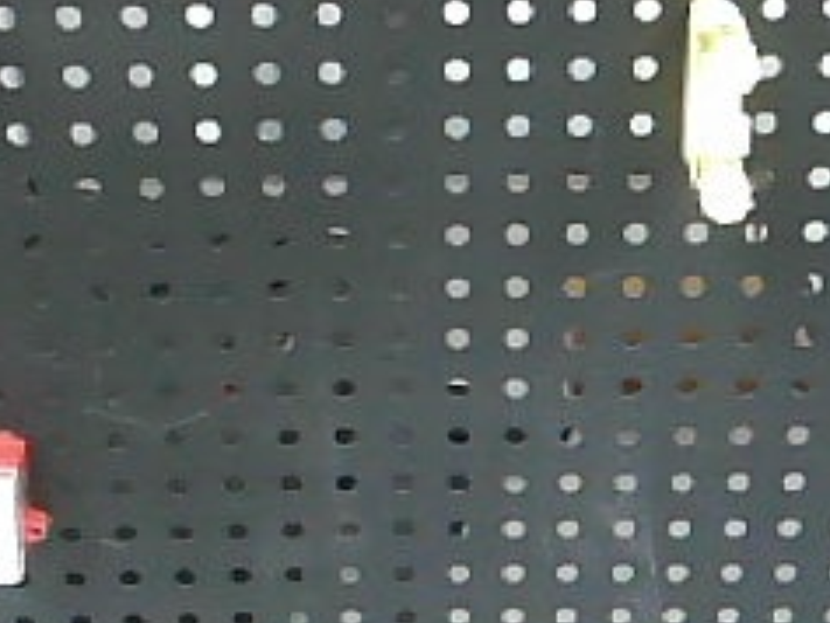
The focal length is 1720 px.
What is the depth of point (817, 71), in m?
0.43
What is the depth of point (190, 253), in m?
0.45
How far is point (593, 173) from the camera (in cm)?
44.6
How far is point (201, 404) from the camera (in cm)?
47.4
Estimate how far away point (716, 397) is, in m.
0.47
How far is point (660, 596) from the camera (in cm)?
50.4
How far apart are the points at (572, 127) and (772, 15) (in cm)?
5.7
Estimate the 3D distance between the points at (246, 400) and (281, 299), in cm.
3.3
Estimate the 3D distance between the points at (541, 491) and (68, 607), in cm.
14.3
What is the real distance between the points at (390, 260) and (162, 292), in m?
0.06
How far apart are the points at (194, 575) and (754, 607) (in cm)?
16.4
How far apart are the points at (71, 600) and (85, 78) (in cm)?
16.5
